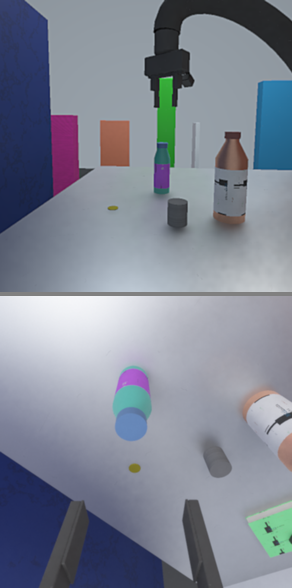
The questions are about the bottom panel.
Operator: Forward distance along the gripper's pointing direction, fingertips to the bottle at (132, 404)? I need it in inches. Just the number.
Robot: 4
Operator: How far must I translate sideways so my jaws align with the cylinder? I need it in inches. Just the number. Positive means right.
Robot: 5
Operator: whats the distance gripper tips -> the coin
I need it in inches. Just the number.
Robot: 11
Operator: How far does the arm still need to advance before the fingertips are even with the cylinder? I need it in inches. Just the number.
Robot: 8
